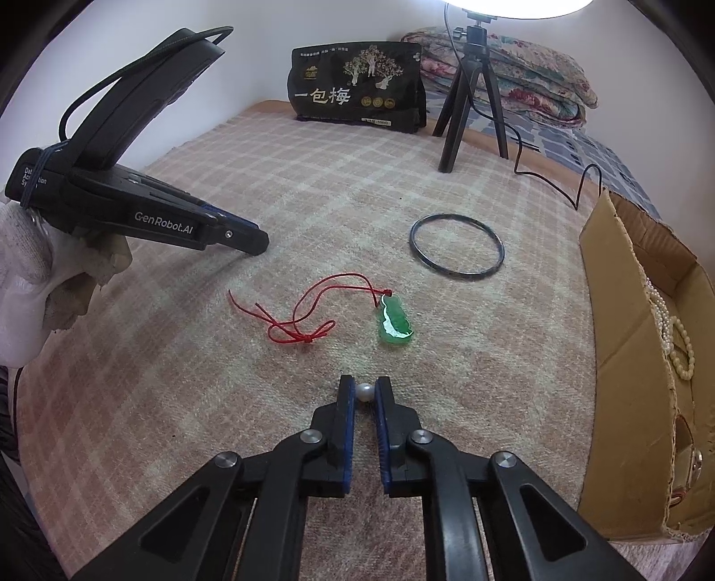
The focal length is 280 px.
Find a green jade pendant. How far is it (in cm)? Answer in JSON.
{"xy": [393, 323], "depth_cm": 14.4}
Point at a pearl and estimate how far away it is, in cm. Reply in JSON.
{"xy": [363, 390], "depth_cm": 12.0}
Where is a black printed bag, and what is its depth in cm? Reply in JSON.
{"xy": [346, 81], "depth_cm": 32.0}
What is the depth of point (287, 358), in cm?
13.5
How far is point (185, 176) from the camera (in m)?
0.28
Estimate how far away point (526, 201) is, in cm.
23.3
